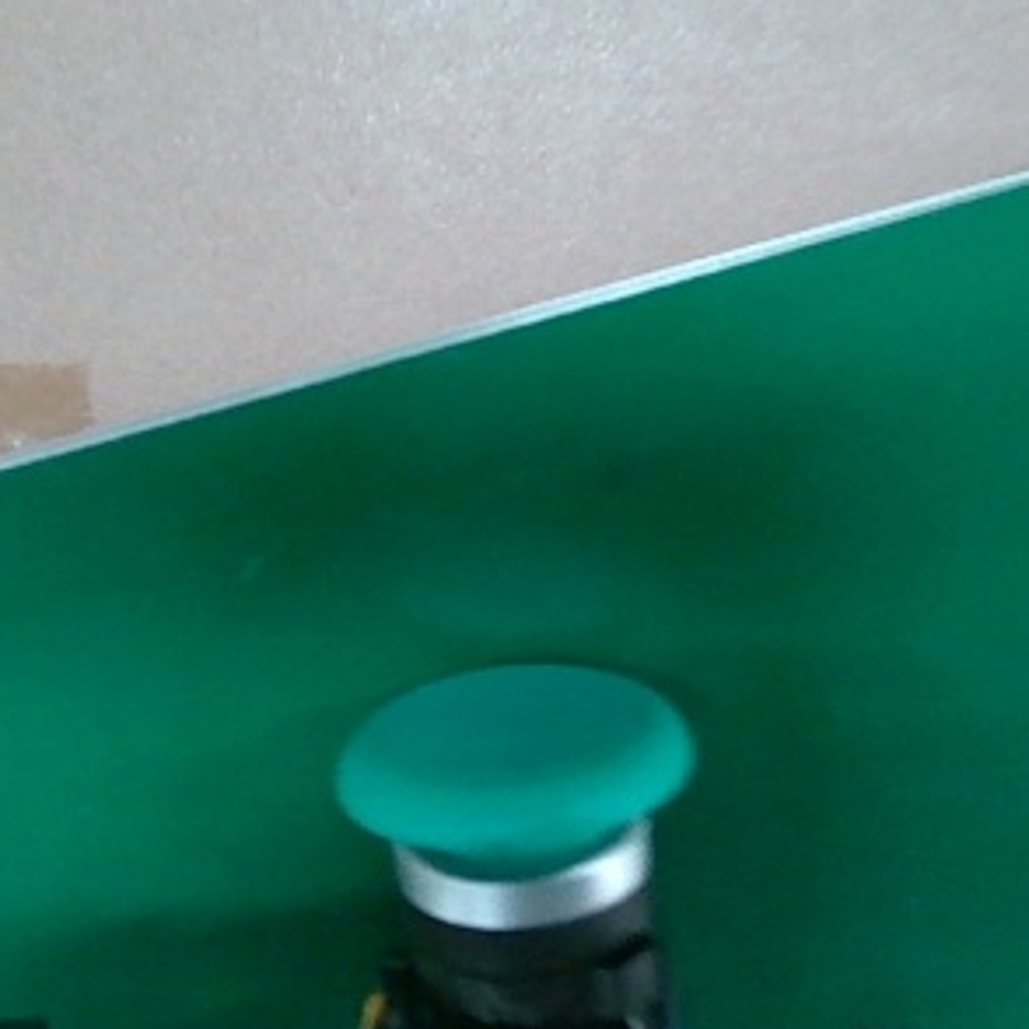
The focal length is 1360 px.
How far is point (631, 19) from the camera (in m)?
0.210
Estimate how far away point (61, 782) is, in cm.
17.0
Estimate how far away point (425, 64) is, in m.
0.213
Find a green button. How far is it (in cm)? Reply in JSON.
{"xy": [498, 775], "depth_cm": 15.5}
